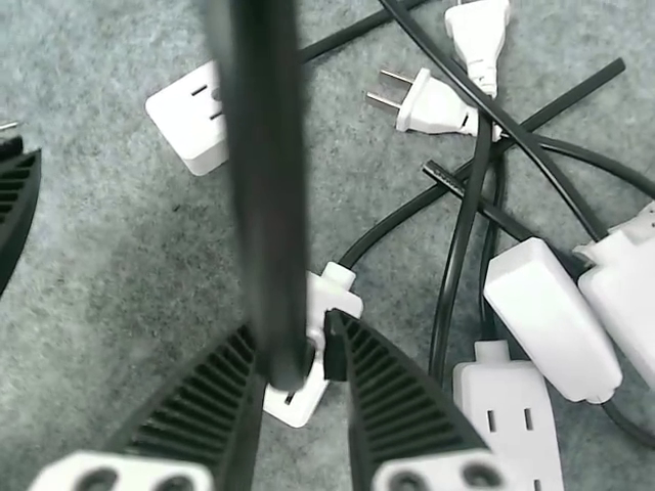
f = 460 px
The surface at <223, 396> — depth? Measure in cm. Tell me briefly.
9.2 cm.
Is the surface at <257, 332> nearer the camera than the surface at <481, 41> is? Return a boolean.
True
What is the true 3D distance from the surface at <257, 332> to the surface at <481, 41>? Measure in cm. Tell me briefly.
approx 14.0 cm
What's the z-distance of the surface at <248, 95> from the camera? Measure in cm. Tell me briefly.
I'd estimate 7.2 cm.
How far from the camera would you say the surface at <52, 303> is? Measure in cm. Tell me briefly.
The depth is 18.5 cm.
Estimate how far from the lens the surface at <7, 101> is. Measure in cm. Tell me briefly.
I'd say 19.9 cm.
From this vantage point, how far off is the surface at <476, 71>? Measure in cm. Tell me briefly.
It's about 17.5 cm away.
